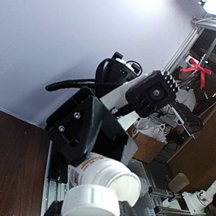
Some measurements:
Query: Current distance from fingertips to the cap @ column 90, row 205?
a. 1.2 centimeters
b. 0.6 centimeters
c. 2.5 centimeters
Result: c
